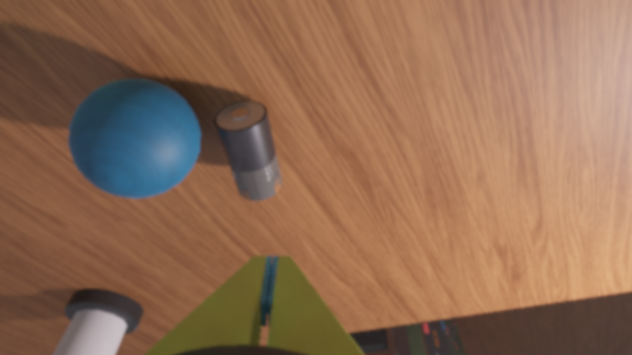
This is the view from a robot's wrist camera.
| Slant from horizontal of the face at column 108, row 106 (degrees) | 67 |
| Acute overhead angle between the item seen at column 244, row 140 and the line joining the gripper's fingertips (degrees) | 82 |
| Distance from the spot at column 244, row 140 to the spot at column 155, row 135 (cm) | 4.9 |
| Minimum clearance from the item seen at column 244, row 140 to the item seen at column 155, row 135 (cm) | 0.9 |
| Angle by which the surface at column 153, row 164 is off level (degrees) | 38 |
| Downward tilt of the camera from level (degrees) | 45 |
